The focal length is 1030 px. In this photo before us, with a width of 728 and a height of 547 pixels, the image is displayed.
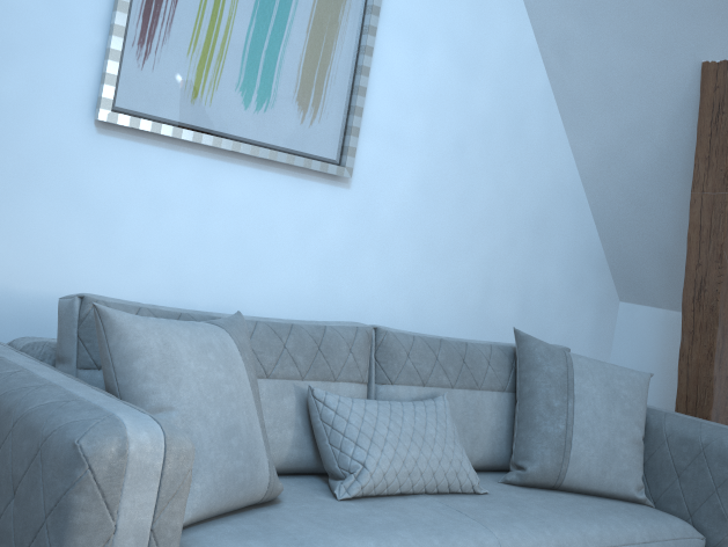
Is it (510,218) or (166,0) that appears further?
(510,218)

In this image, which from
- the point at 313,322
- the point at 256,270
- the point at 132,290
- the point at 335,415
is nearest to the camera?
the point at 335,415

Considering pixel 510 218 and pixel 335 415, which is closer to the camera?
pixel 335 415

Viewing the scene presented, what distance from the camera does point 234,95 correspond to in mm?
3302

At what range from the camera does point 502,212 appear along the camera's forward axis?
13.8 feet

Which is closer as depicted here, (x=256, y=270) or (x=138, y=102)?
(x=138, y=102)

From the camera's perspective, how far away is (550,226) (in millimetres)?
4402

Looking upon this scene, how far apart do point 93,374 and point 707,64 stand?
2449 millimetres

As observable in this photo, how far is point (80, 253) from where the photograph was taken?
308 cm

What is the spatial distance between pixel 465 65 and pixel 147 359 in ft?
7.19

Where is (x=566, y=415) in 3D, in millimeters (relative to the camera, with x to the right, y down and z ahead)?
(636, 445, 3210)

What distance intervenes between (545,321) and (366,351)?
1654mm

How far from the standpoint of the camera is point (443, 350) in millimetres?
3217

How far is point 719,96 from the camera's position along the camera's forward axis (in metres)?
3.63

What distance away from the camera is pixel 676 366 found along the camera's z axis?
4.51m

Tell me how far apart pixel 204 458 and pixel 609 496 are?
1518mm

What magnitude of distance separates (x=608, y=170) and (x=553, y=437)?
5.14ft

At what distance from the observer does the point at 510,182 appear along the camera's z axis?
4.21 metres

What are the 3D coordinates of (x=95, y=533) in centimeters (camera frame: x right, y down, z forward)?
(-46, 45, 179)

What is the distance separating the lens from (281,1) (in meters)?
3.37

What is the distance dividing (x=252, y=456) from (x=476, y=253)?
1.98 metres

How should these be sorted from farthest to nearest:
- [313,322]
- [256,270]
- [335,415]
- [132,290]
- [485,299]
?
[485,299]
[256,270]
[132,290]
[313,322]
[335,415]

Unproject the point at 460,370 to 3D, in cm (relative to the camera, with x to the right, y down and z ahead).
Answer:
(30, 30, 323)
